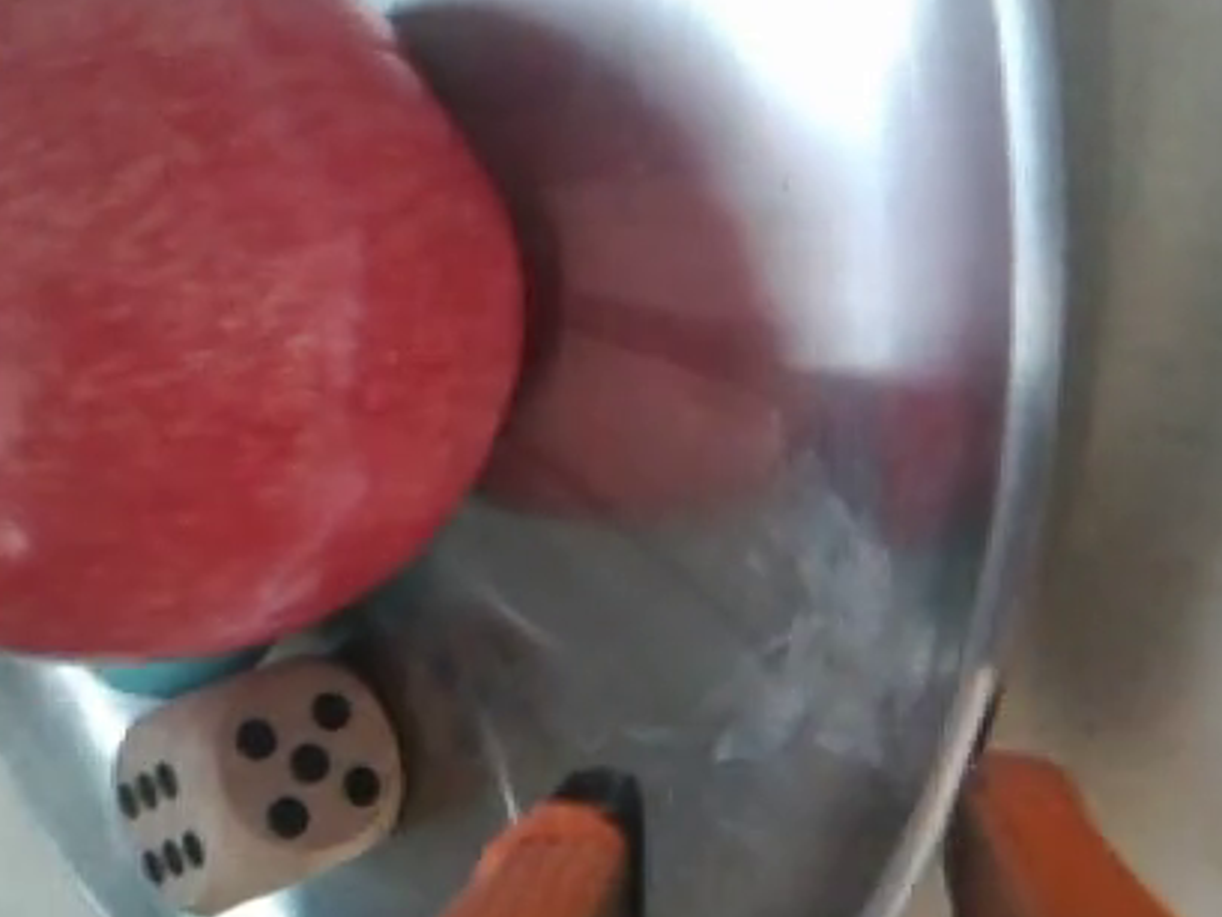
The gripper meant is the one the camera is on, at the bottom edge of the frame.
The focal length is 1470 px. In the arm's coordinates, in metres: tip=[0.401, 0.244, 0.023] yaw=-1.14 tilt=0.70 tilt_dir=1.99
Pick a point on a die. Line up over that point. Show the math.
Die: pixel (261, 781)
Going straight down, the gripper lands at: (1005, 741)
Offset right in the image ≈ -0.096 m
Offset up in the image ≈ -0.032 m
Image right, in the arm's axes = (cos(yaw), sin(yaw)) = (cos(-1.14), sin(-1.14)) = (0.418, -0.909)
Image up, in the arm's axes = (-sin(yaw), cos(yaw)) = (0.909, 0.418)
Move = offset right * image right + offset up * image up = -0.096 * (0.418, -0.909) + (-0.032) * (0.909, 0.418) = (-0.069, 0.074) m
New position = tip + move = (0.401, 0.244) + (-0.069, 0.074) = (0.332, 0.318) m
Length of the move = sqrt((-0.069)^2 + 0.074^2) = 0.101 m
Lined up before moving (within 0.02 m)? 0.101 >= 0.02, so no
